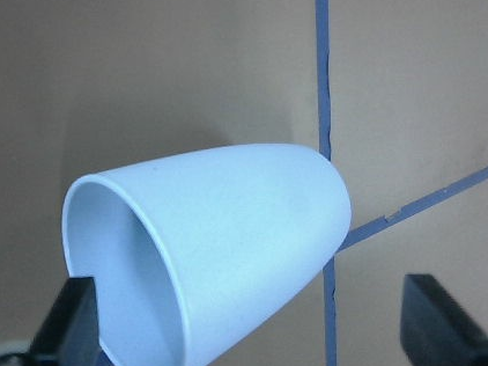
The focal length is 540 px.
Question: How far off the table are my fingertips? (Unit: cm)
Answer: The tips are 9.1 cm up.

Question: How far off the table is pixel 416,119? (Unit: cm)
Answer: Its height is 0.0 cm.

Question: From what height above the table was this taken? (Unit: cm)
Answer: It's 20.3 cm up.

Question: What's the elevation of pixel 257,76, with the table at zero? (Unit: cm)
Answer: Its height is 0.0 cm.

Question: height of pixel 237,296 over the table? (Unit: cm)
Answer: It's 7.7 cm up.

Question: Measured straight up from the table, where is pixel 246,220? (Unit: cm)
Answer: It's 6.7 cm up.

